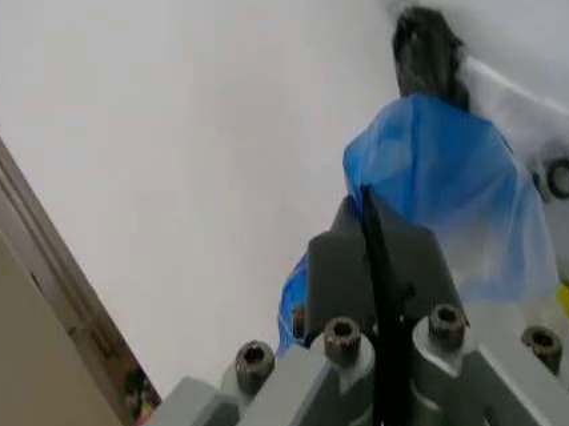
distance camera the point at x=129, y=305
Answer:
roughly 0.867 m
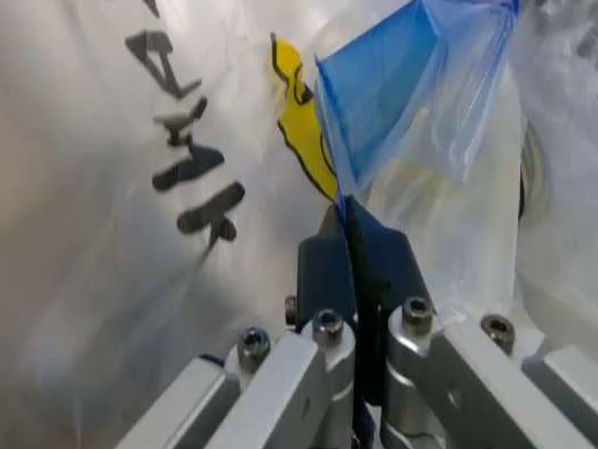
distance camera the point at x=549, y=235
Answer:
roughly 0.212 m
